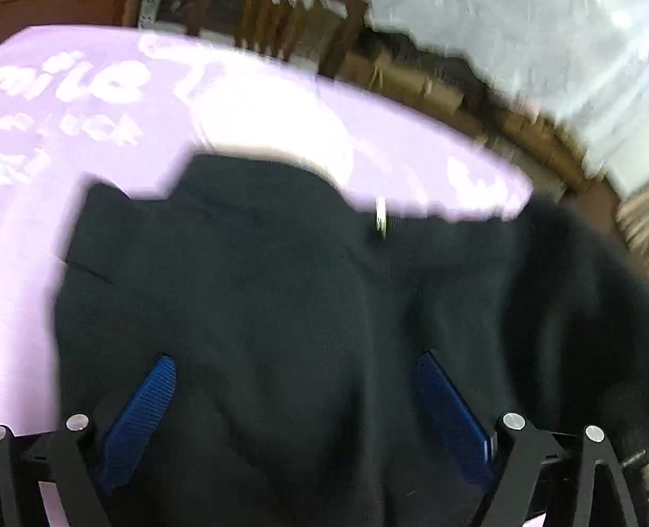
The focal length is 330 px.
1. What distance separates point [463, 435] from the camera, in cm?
Roughly 8.0 centimetres
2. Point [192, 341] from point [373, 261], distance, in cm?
Roughly 13.0 centimetres
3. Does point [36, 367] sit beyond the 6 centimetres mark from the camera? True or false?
True
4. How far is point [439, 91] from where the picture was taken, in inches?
Roughly 35.8 inches
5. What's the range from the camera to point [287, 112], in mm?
Roughly 286 millimetres
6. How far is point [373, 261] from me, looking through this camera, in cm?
Roughly 22.0 centimetres
